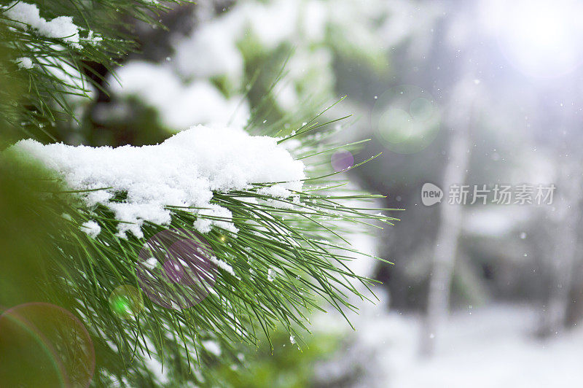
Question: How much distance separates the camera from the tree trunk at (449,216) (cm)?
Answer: 350.3cm

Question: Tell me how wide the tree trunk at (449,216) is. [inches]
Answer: 5.5in

